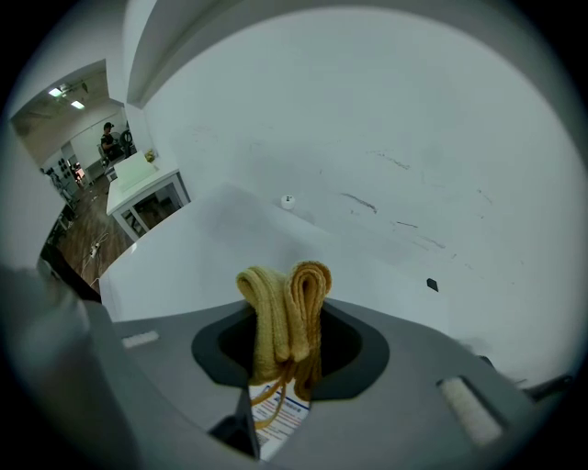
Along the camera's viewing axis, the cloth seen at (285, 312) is 8.1 centimeters out.
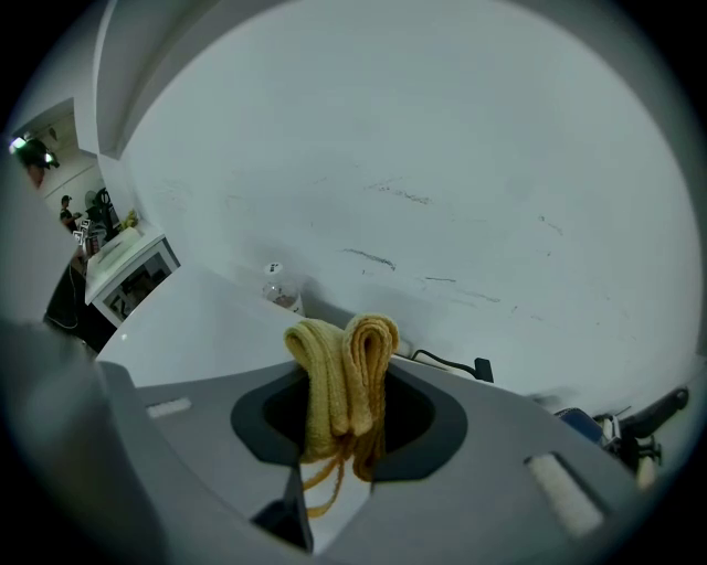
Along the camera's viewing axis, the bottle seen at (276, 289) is 26.5 centimeters out.
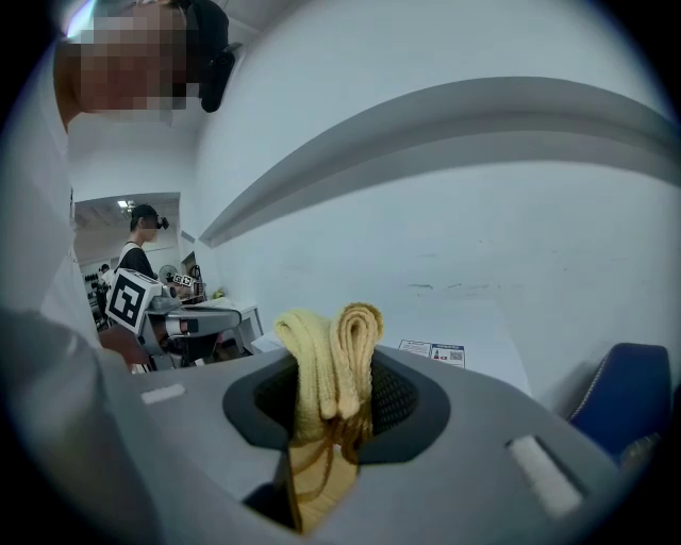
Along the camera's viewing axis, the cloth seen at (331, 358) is 7.9 centimeters out.
